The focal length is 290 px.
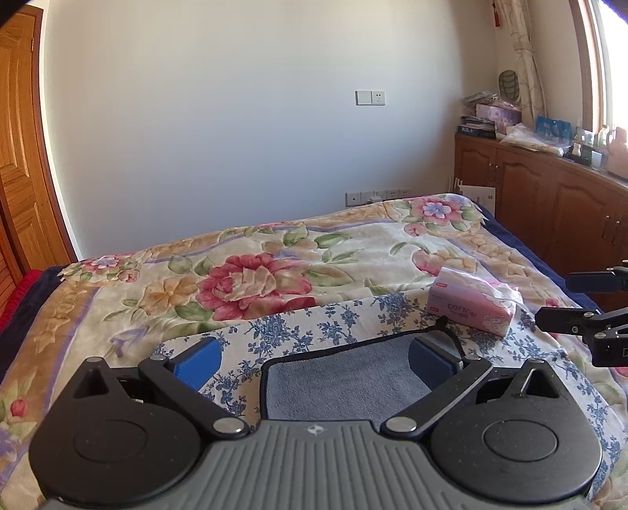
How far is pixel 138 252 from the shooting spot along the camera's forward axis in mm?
821

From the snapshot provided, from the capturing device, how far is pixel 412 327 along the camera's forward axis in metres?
0.461

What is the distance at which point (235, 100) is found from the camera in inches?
49.86

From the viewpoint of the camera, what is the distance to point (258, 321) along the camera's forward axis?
1.642 ft

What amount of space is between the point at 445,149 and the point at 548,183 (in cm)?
77.5

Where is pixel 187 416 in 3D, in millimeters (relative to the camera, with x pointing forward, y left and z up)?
(64, 33, -38)

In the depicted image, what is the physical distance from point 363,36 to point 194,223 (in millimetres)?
1422

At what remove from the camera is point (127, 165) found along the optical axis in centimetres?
127.8

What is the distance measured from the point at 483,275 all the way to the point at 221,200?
1349 mm

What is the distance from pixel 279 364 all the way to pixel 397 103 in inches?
62.25

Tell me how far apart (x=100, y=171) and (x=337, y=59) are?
1442 millimetres

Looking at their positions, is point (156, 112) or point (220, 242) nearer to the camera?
point (220, 242)

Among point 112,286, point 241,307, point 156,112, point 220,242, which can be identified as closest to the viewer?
point 241,307

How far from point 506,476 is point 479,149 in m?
1.795

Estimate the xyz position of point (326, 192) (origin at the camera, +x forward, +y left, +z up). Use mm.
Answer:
(1618, -54, 446)

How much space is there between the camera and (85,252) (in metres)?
1.439

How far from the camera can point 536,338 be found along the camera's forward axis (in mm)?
387

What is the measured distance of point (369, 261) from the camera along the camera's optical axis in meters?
0.688

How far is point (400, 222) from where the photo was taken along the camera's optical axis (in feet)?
2.807

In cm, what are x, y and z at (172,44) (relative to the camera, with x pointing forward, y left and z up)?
(101.5, 73.8, 116.1)

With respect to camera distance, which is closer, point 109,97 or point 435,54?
point 109,97

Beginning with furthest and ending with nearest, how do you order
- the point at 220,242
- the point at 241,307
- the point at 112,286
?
1. the point at 220,242
2. the point at 112,286
3. the point at 241,307

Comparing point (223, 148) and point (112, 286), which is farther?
point (223, 148)
